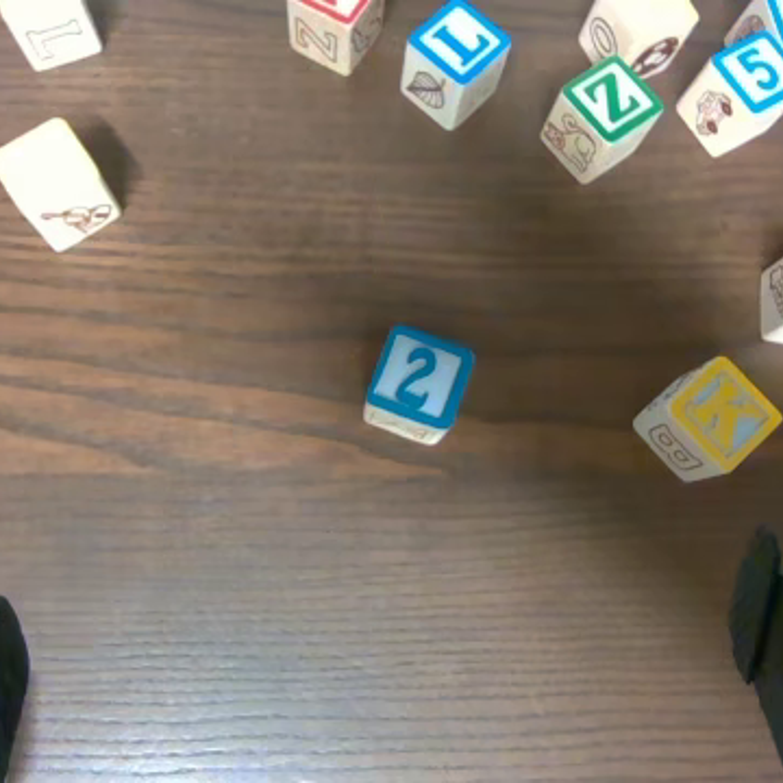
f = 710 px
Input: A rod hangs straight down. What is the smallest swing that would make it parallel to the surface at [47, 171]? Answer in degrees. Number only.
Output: 89
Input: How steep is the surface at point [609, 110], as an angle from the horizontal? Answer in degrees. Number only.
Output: 2
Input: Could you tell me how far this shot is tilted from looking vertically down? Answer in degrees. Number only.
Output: 15
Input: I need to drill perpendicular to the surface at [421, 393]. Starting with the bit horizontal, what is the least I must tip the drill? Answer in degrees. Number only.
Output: 89
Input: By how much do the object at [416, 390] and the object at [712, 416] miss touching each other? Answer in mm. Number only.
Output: 63
